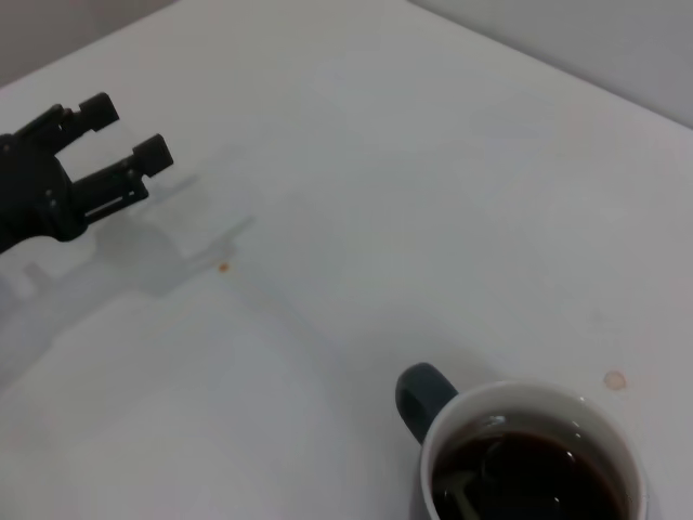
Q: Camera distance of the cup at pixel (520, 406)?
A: 10.8 in.
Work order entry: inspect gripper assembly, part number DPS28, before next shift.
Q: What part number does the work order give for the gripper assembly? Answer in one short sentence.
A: The part number is DPS28.
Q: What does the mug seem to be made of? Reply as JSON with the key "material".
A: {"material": "ceramic"}
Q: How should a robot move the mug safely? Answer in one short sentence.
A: Grip it firmly, keep it upright and move it slowly so the liquid inside doesn't spill.
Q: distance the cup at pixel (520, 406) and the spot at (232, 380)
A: 6.7 in.
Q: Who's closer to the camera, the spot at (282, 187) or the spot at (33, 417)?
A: The spot at (33, 417).
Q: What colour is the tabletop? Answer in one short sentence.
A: The tabletop is white.
